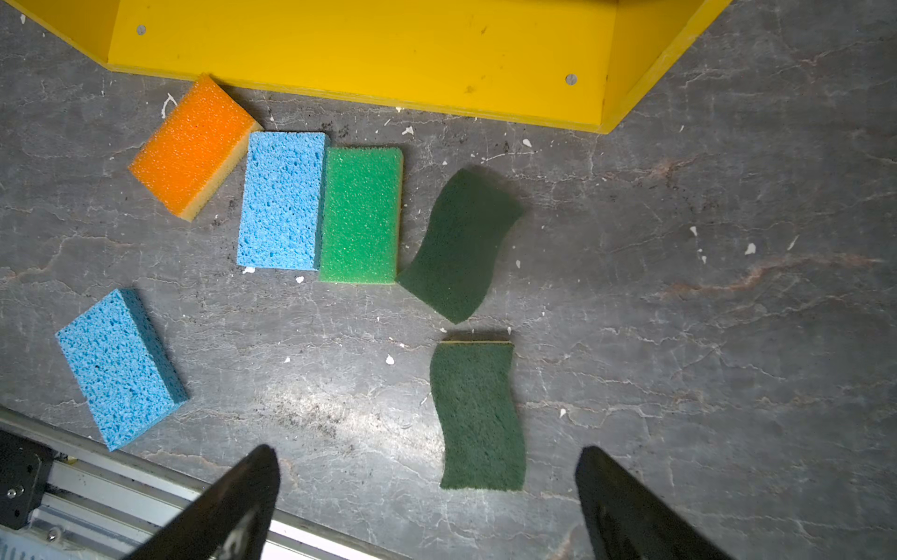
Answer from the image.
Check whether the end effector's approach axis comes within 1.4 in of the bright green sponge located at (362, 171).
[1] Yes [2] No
2
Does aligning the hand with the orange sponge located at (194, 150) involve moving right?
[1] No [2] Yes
1
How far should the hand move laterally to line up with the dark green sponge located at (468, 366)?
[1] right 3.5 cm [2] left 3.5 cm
1
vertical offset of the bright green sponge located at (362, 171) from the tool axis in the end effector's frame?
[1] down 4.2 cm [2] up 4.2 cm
2
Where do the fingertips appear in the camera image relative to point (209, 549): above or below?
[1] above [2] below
1
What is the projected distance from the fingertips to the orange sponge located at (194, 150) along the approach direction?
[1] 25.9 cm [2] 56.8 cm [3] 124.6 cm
1
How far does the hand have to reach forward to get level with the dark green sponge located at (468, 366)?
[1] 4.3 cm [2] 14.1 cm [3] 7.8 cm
2
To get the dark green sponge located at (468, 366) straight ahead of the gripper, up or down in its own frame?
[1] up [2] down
2
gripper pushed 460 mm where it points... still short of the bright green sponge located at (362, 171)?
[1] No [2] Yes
1
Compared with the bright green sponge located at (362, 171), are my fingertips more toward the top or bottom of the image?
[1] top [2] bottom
2
